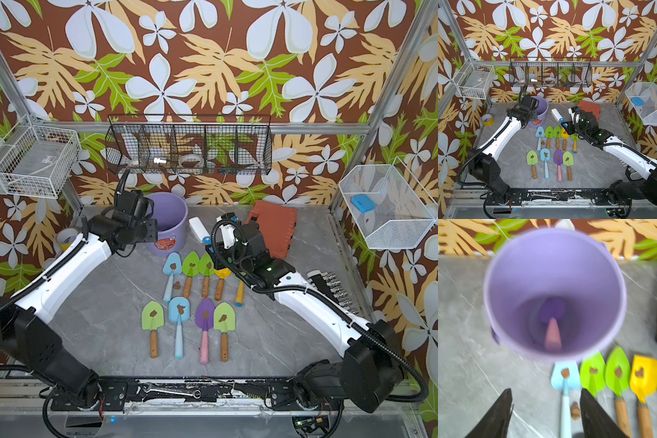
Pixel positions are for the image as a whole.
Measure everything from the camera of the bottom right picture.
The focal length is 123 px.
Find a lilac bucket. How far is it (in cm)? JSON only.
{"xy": [598, 295], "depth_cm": 22.3}
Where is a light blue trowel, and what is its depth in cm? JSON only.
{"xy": [565, 380], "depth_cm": 31.0}
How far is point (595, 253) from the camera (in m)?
0.206
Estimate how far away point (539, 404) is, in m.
0.299
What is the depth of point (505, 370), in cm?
31.7
